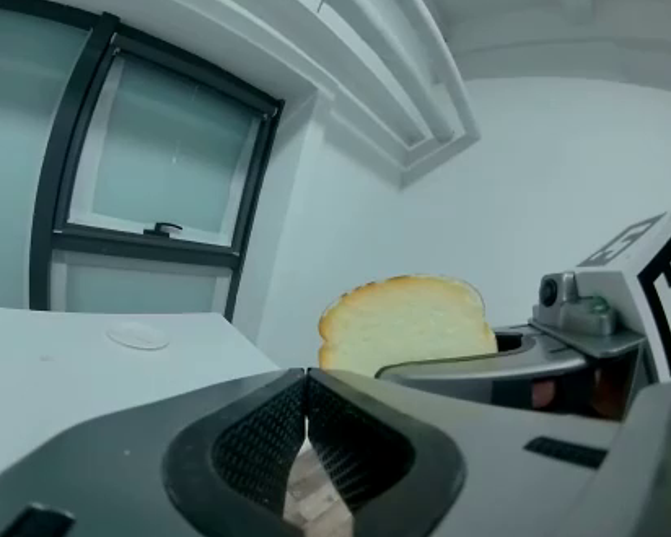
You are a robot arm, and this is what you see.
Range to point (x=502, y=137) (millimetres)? It's 1325 mm away.
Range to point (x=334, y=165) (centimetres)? Somewhere near 122.4 cm.
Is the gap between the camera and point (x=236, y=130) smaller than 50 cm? Nope
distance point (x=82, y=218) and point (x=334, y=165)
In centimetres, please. 120.2 cm
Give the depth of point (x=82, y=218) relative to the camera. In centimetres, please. About 65.8 cm from the camera.
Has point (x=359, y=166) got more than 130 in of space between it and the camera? Nope
